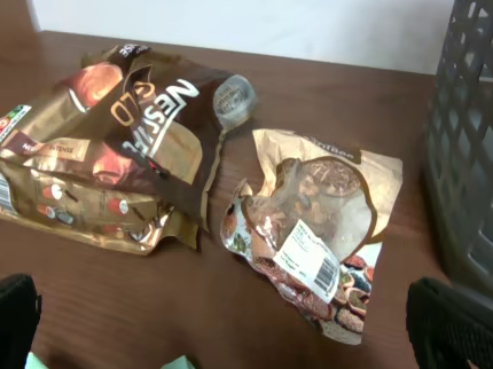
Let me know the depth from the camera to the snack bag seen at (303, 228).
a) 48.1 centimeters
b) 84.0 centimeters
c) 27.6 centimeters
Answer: c)
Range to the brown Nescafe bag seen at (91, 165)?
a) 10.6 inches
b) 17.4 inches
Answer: a)
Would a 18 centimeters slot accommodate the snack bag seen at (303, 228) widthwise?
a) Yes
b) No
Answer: a)
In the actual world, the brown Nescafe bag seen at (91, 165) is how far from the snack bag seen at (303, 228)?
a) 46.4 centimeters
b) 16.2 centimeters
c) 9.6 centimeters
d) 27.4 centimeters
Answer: b)
